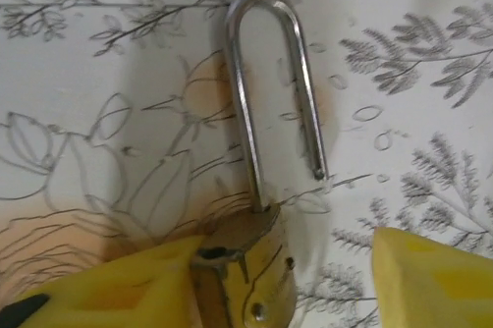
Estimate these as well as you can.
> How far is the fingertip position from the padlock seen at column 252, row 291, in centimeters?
1.9
